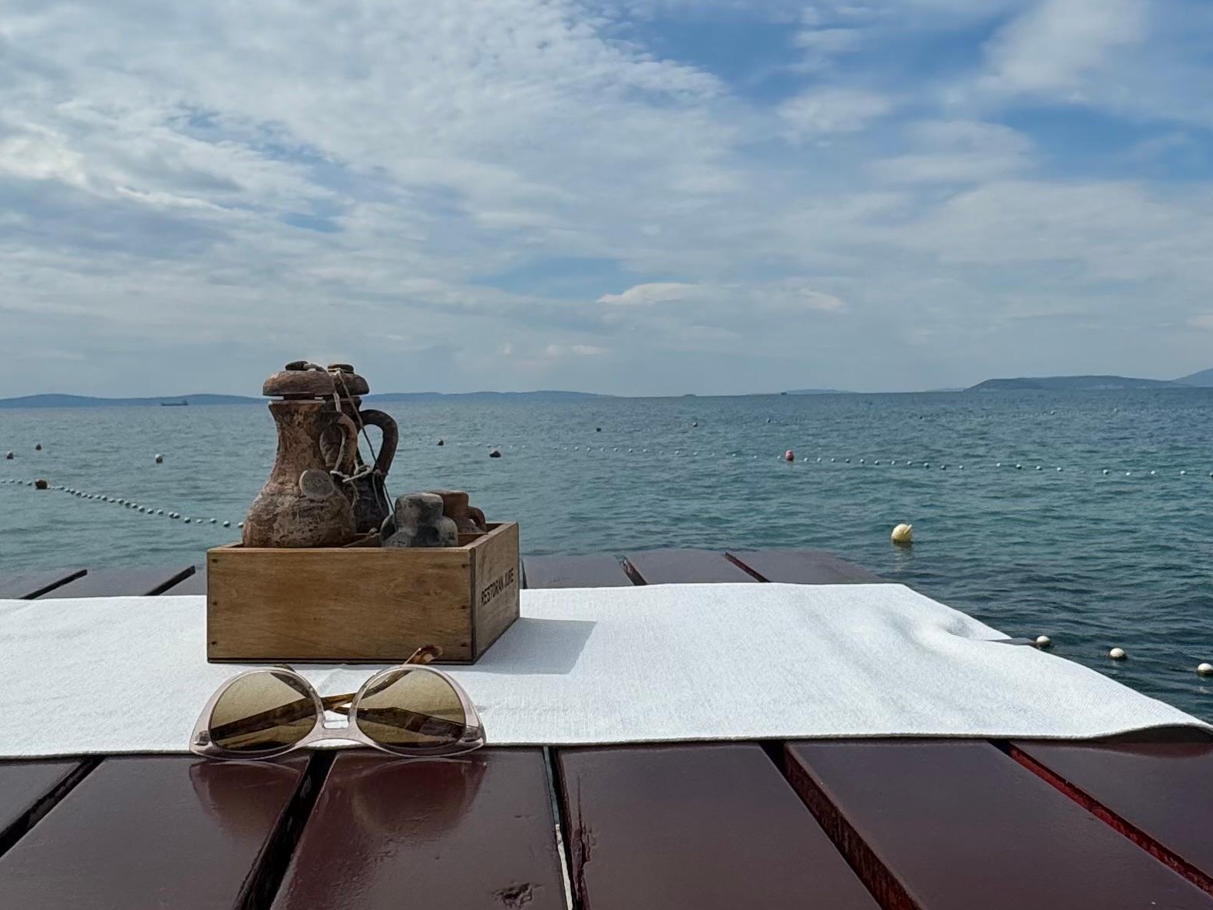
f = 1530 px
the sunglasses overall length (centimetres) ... 13
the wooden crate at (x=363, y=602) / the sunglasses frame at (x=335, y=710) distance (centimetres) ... 15
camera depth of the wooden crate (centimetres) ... 94
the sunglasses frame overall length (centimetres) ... 14
